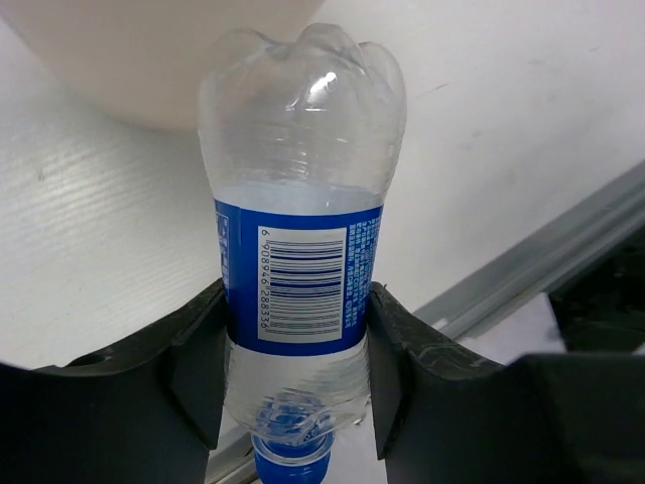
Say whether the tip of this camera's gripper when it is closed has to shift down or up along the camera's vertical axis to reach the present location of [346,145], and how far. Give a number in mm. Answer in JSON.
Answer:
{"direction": "up", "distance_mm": 45}

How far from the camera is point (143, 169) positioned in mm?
252

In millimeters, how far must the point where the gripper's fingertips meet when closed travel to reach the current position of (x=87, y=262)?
163

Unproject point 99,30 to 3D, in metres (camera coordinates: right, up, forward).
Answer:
(-0.121, 0.120, 0.219)

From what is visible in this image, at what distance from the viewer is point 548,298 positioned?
36.5cm

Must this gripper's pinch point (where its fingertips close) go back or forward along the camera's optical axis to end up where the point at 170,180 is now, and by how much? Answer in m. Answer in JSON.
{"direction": "forward", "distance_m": 0.109}

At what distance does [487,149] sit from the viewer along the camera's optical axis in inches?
13.60

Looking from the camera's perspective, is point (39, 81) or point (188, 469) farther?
point (39, 81)

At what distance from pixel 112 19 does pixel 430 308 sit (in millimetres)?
294

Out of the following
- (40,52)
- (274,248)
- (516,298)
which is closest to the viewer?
(274,248)

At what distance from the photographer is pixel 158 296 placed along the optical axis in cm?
25.4

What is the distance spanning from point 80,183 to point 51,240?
0.125 ft

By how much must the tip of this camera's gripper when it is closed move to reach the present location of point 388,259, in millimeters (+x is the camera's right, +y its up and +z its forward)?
(63, 6, 162)

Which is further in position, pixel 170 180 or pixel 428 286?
pixel 428 286

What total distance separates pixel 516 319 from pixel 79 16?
1.279 feet

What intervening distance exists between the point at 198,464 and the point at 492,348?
0.317m

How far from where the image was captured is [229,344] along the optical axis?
0.352 ft

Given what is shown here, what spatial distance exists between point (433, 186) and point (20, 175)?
288mm

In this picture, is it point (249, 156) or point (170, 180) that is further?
point (170, 180)

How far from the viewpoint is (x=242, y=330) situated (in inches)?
4.59

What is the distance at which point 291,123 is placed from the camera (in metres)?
0.108

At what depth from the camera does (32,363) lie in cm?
23.0

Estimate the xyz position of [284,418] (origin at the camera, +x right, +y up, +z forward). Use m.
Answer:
(-0.009, -0.054, 0.124)

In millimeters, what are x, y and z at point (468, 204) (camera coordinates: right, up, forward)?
(131, 36, 338)

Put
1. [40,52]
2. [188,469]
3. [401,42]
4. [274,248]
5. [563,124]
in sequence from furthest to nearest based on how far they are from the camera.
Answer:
[563,124] → [401,42] → [40,52] → [274,248] → [188,469]

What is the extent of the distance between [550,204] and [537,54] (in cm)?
14.0

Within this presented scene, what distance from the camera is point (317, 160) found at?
4.27 inches
